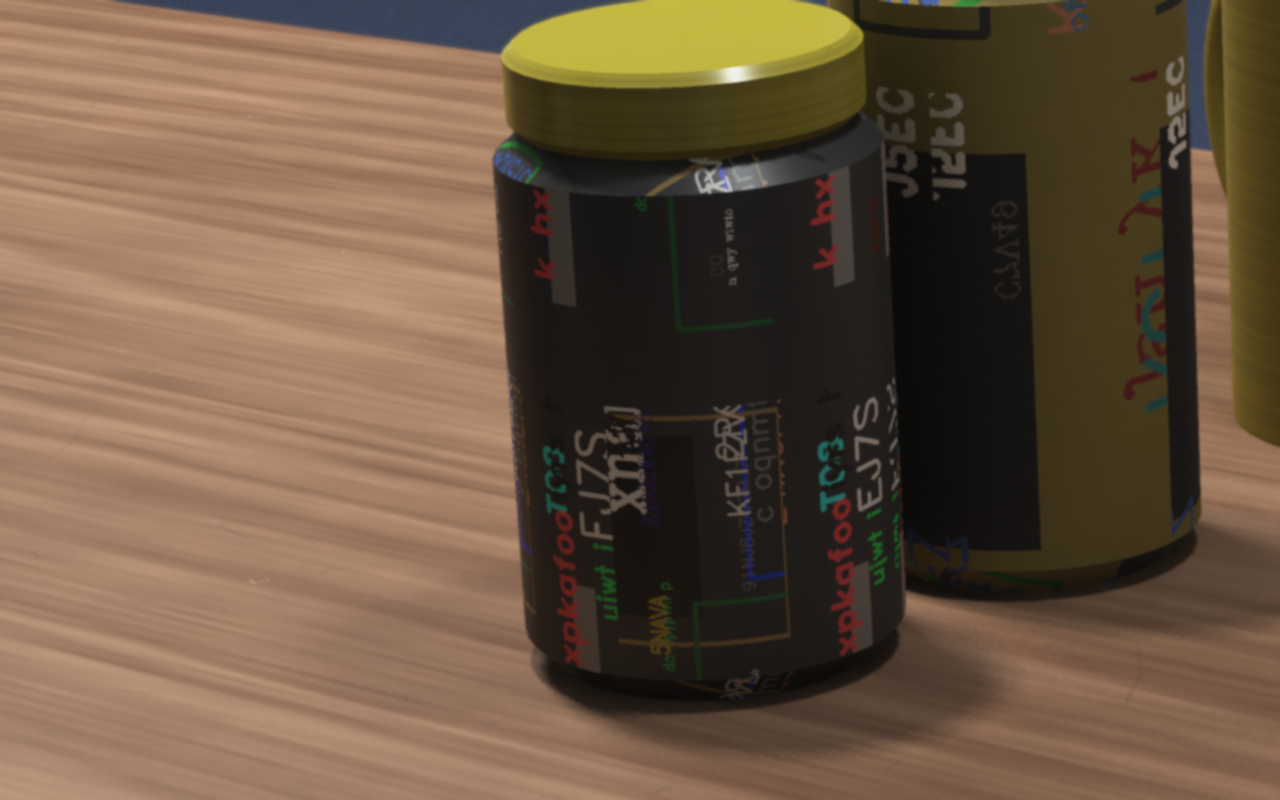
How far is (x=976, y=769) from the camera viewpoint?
845mm

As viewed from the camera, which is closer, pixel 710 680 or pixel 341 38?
pixel 710 680

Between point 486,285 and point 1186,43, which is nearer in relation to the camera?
point 1186,43

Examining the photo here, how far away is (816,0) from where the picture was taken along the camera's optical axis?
4.735 meters

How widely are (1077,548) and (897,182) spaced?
2.94 inches

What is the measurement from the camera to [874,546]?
88.6cm

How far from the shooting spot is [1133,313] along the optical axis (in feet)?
2.999

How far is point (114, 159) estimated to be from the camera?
1292mm

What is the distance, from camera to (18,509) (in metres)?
1.014

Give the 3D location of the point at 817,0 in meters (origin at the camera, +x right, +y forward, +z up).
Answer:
(0.166, 4.734, 0.373)

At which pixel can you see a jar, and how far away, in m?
(699, 347), 0.859 m

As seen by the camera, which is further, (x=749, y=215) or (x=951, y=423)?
(x=951, y=423)

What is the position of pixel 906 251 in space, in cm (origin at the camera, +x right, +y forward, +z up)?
(4.8, 91.2, 2.7)

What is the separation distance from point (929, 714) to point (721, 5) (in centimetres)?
13.2

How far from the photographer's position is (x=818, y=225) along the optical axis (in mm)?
861

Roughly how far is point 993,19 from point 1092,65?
20 millimetres

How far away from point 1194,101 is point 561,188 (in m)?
3.448

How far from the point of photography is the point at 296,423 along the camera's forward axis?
105.9 centimetres
